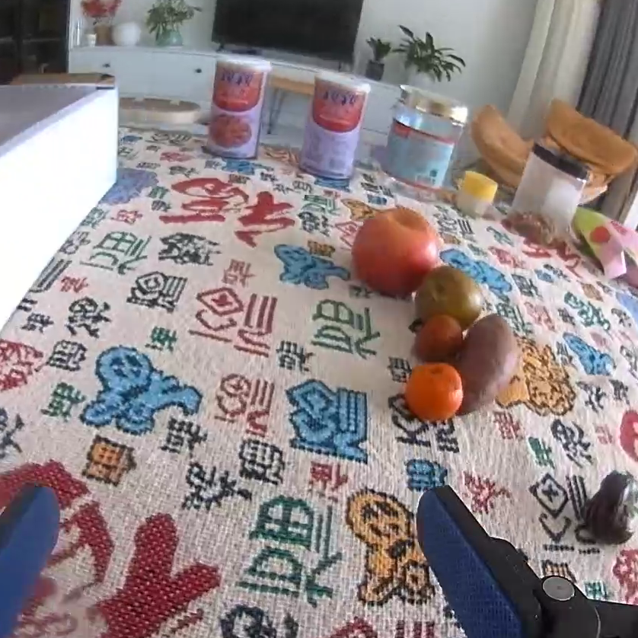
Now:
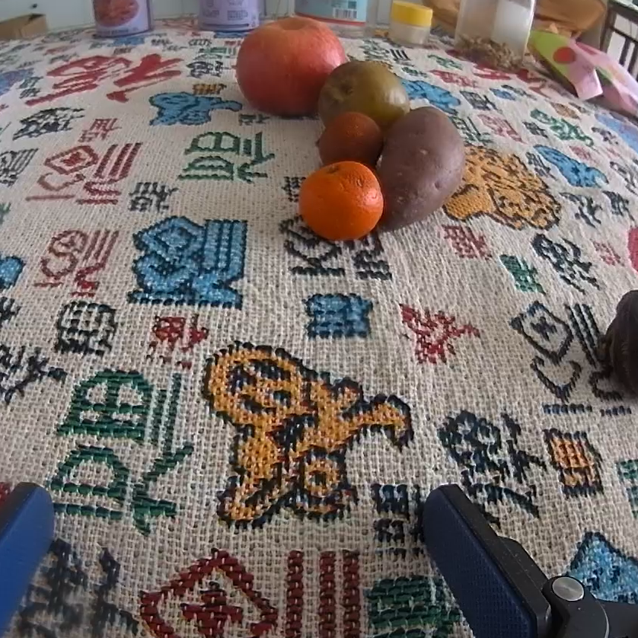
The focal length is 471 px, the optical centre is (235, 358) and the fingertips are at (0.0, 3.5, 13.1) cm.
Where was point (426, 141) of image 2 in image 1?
[496, 353]
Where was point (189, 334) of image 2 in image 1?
[335, 478]
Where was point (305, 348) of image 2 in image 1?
[407, 497]
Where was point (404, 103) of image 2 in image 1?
[479, 305]
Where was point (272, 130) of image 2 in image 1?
[375, 307]
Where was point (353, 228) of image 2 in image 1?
[441, 415]
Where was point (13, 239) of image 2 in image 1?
[186, 369]
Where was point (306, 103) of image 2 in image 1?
[405, 291]
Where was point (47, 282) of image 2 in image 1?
[225, 417]
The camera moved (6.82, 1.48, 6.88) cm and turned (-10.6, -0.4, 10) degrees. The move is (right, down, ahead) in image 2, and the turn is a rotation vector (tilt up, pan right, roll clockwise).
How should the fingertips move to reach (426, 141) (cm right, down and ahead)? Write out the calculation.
In image 1: (496, 353)
Lens distortion: too large to triangulate
Depth by eye ~ 17.0 cm
Right of the camera ~ 8.0 cm
Down from the camera ~ -9.1 cm
From the fingertips = (right, down, depth) - fingertips = (8.0, -9.1, 17.0) - (0.0, 3.5, 13.1) = (8.0, -12.6, 3.9) cm
Is that point where the fingertips would close? no
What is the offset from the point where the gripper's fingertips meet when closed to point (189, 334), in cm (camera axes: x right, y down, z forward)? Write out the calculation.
In image 1: (335, 478)
Lens distortion: small
Without the rotation = (335, 478) rotated by (10.6, 0.4, -10) degrees = (347, 370)
Disparity in x = 347 - 189 = 158 px
Pixels from centre = 347 - 235 = 112 px
Depth = (focal length * move right - pixels from centre * move ahead) / disparity = (471 * 6.82 - 112 * 6.88) / 158 = (3212.22 - 770.56) / 158 = 2441.66 / 158 = 15.5 cm
Right of the camera = (x - centre x) * depth / focal length = (189 - 235) * 15.5 / 471 = -1.5 cm
Down from the camera = (y - centre y) * depth / focal length = (334 - 358) * 15.5 / 471 = -0.8 cm
From the fingertips = (right, down, depth) - fingertips = (-1.5, -0.8, 15.5) - (0.0, 3.5, 13.1) = (-1.5, -4.3, 2.4) cm
Is that point where the fingertips would close? no
